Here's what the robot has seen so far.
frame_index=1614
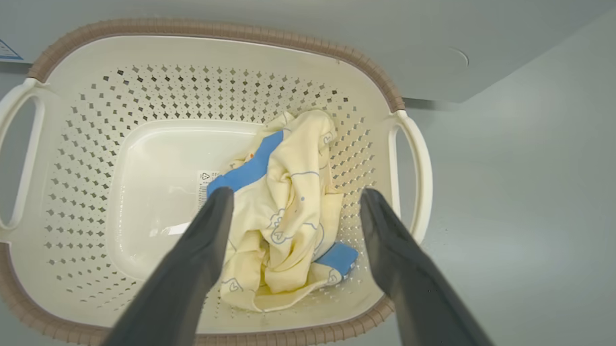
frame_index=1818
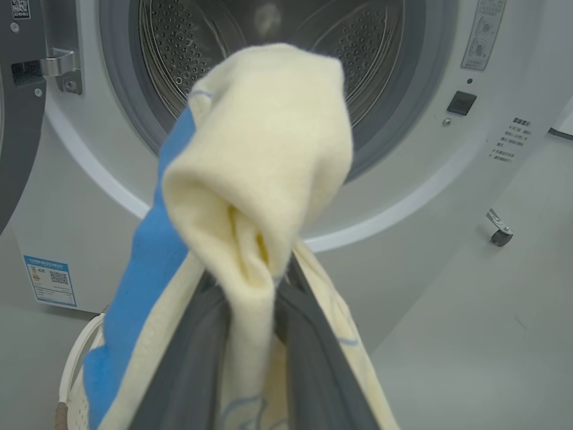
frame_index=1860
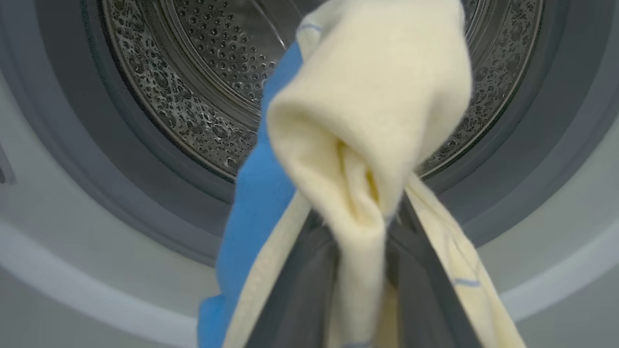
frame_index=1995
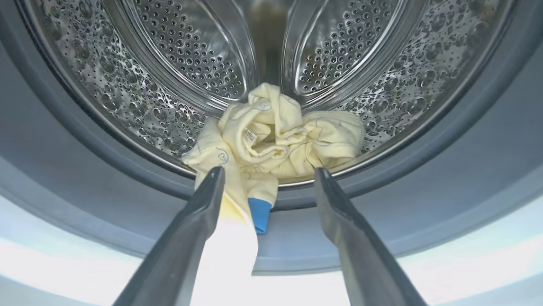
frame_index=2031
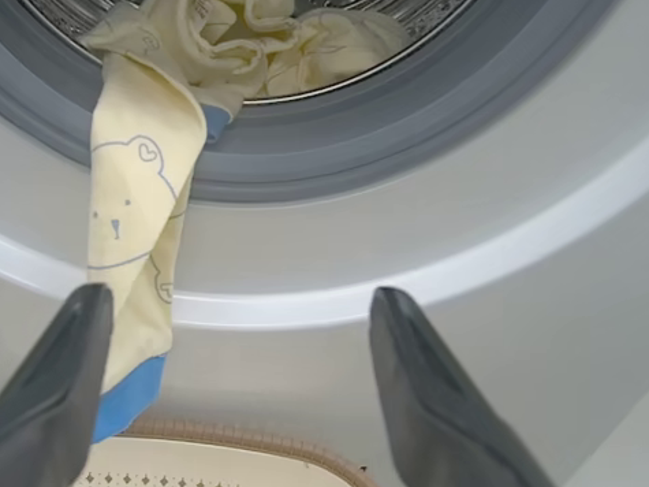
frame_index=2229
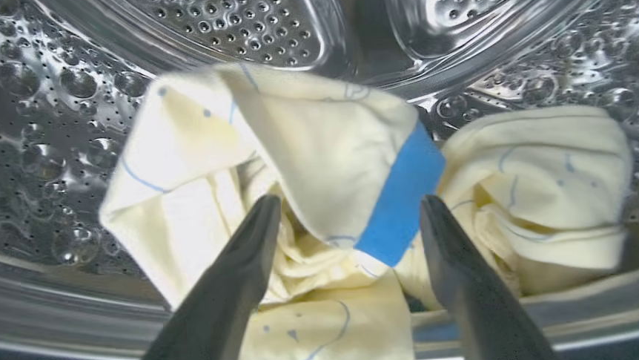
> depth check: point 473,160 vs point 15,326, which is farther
Point 473,160.
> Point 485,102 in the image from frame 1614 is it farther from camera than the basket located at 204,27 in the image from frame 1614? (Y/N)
Y.
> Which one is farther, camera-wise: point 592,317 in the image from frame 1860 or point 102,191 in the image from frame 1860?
Point 592,317 in the image from frame 1860.
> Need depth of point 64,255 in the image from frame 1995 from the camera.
157mm.
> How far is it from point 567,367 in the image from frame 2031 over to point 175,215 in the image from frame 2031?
261mm.
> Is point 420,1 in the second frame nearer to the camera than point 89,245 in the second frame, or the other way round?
Point 420,1 in the second frame.
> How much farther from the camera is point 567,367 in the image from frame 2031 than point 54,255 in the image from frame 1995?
282mm.
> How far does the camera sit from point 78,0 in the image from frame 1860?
193mm.
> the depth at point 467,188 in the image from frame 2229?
185mm.
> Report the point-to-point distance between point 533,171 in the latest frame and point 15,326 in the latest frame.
232mm.
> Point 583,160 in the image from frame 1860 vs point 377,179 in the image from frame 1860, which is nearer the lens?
Point 377,179 in the image from frame 1860.
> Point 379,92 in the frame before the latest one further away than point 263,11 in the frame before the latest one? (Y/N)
N.
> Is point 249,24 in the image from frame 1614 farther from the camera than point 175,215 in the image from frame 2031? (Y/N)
N.
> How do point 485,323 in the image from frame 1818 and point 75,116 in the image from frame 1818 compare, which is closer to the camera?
Point 75,116 in the image from frame 1818.
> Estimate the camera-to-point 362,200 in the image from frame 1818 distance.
424mm.
